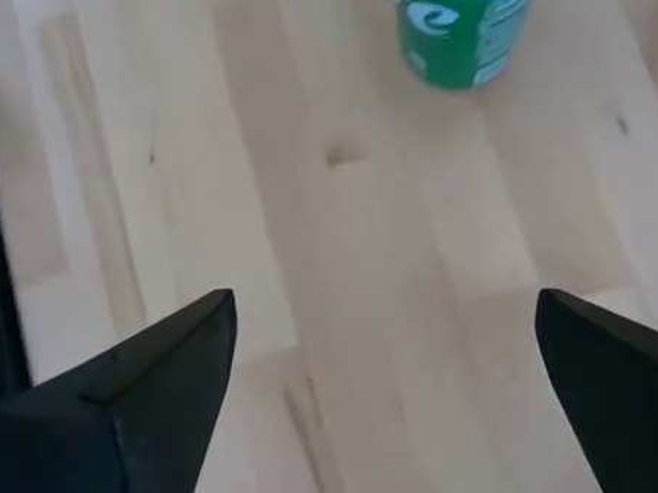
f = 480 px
the can at [467, 24] forward offset from the gripper tips along the approach axis (meters):
0.120
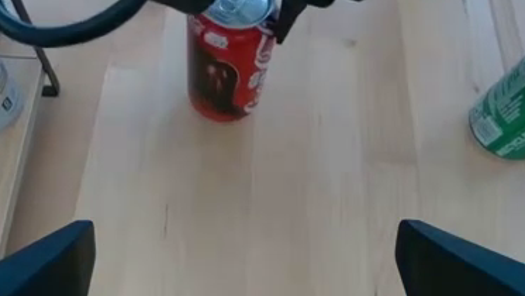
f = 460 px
the red can at [228, 57] forward offset from the gripper tips along the approach axis (meters):
0.228
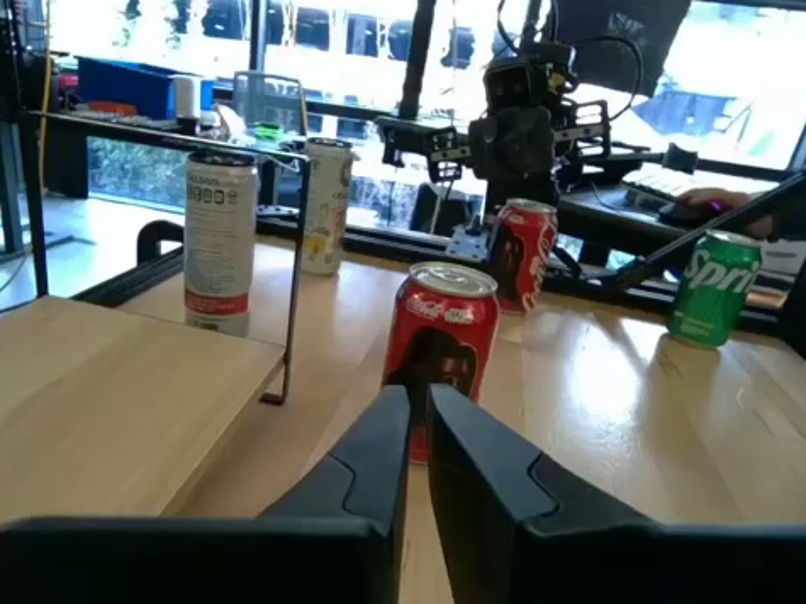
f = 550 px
the can at [447, 340] forward offset from the gripper tips along the approach axis (meters):
0.198
